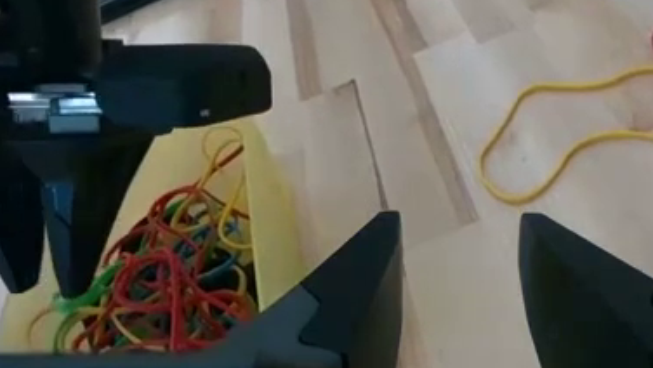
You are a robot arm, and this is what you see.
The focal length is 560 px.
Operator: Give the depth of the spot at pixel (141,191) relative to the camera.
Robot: Depth: 0.360 m.
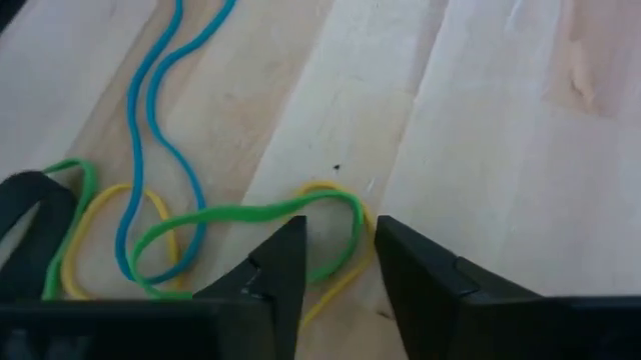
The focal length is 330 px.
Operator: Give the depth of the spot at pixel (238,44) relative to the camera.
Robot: Depth: 0.130 m.
